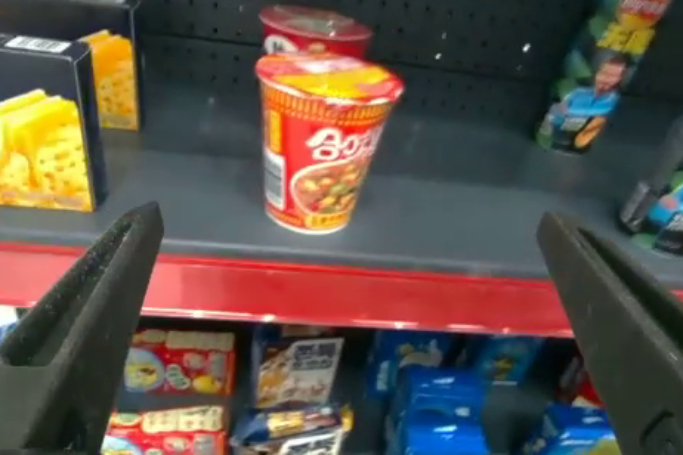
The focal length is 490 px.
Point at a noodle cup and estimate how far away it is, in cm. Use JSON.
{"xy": [330, 93], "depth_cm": 26.9}
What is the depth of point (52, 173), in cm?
29.5
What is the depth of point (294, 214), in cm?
32.5
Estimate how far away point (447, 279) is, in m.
0.323
